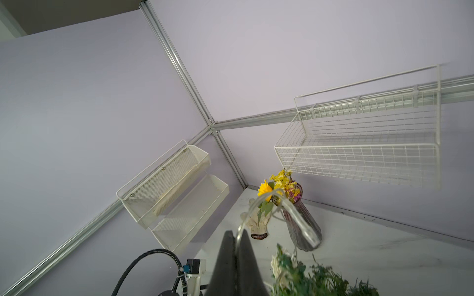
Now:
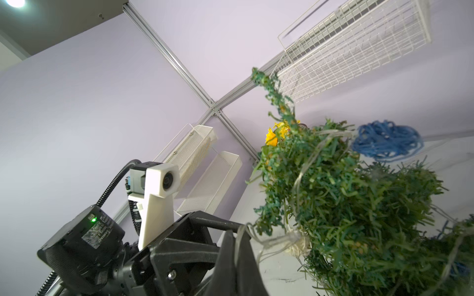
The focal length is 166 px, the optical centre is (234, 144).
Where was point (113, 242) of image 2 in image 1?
moved
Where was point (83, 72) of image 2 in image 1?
[80, 65]
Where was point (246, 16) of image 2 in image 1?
[267, 64]
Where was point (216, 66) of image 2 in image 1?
[225, 93]
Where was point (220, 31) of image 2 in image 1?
[237, 66]
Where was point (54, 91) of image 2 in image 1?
[41, 81]
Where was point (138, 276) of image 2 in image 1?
moved
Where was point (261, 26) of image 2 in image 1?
[280, 79]
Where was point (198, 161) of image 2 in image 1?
[186, 186]
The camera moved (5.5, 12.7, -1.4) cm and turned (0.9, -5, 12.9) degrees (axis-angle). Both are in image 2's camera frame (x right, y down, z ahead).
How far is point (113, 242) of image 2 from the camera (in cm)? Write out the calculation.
Match in image 1: it moved, so can't triangulate
Depth: about 20.8 cm
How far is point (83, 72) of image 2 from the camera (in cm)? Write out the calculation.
Match in image 1: (80, 65)
Lens distortion: small, but non-square pixels can throw off triangulation
Depth: about 60.7 cm
